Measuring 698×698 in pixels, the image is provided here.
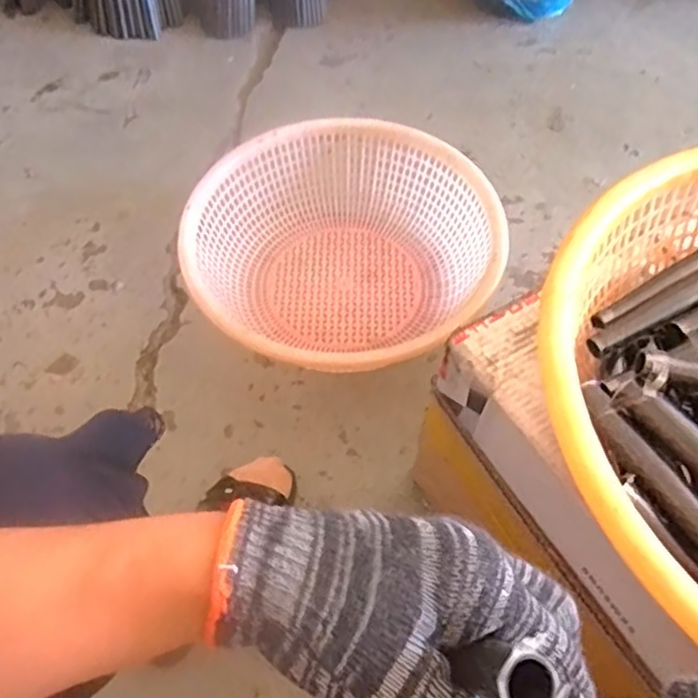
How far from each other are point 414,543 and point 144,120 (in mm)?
1061

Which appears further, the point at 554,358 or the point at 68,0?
the point at 68,0

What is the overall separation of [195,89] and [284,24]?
244 mm

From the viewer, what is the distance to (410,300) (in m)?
0.91

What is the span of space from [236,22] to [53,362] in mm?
774

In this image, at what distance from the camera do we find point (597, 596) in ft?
1.60

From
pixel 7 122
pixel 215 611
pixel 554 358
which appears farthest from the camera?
pixel 7 122

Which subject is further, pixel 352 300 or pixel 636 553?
pixel 352 300

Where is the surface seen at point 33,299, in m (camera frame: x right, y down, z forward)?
(-0.442, -0.070, 0.911)

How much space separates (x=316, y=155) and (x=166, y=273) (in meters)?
0.28

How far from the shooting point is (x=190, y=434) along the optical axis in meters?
0.81

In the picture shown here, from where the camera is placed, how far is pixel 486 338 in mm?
530

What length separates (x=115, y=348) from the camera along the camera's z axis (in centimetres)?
87.1

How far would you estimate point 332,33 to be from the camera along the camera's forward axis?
1.24 metres

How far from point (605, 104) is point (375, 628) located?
1150 millimetres

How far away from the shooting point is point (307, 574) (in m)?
0.21

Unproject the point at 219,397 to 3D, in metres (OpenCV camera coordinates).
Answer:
(-0.165, 0.061, 0.831)

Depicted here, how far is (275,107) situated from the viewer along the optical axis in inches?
44.29

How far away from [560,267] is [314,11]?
105.2 cm

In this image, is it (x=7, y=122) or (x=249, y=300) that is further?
(x=7, y=122)

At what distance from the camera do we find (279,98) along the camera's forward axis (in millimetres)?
1139

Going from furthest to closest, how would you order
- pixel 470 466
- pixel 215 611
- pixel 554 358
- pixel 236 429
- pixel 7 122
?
pixel 7 122 → pixel 236 429 → pixel 470 466 → pixel 554 358 → pixel 215 611

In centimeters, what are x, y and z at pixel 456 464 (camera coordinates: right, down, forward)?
(10.0, 10.7, 60.4)
